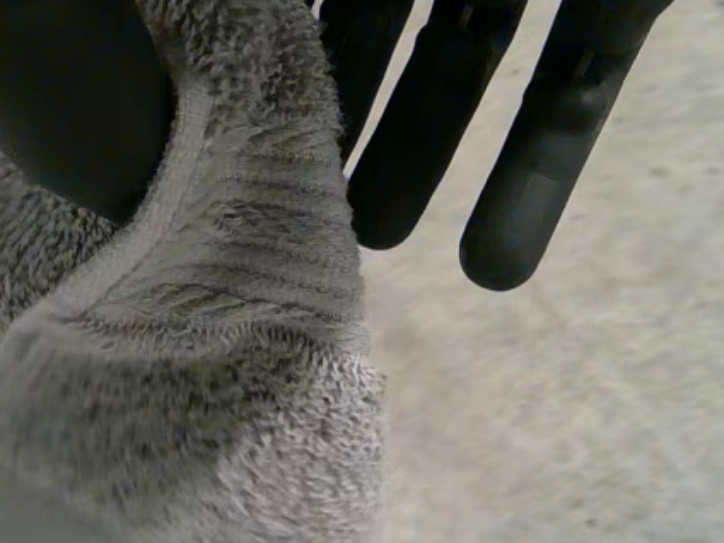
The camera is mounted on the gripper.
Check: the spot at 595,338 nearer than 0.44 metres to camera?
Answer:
No
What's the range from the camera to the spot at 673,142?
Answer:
0.619 metres
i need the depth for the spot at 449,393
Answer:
0.701 metres
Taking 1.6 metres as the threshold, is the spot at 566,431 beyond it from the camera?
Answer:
No
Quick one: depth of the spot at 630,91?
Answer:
0.622 metres
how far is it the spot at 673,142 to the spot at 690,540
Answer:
0.367 metres
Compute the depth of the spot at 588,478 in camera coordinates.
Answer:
0.676 metres
